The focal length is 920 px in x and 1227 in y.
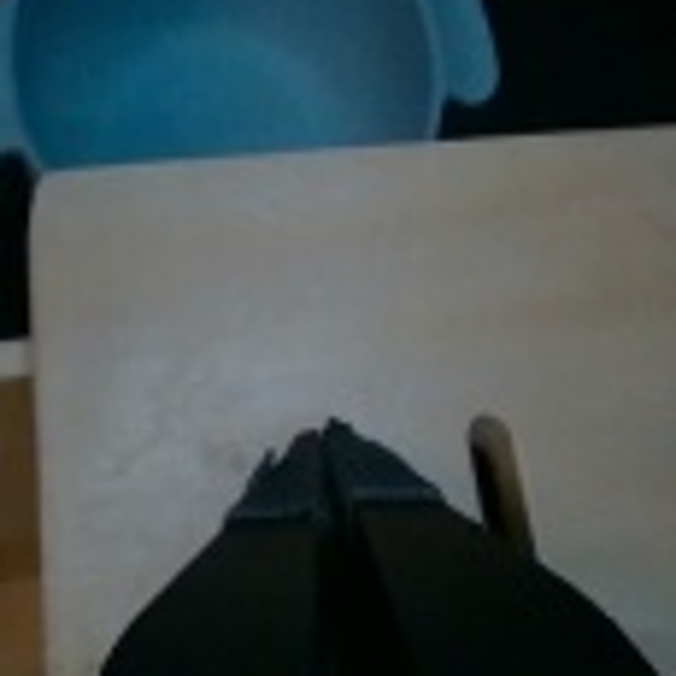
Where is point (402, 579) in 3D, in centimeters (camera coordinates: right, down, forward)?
(0.7, 1.9, 9.7)

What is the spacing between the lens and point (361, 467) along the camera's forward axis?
12.6cm

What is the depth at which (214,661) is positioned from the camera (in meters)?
0.082

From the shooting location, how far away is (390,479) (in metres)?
0.122

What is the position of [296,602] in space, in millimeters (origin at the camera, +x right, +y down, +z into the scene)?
(-4, 20, 93)

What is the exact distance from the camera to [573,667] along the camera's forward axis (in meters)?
0.080

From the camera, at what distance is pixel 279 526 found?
109mm

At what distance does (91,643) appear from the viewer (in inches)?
4.93

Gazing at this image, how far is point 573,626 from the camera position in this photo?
8.6 centimetres

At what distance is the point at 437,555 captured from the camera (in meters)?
0.101

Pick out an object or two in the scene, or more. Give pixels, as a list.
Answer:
- wooden box [467, 343]
- bowl [208, 14]
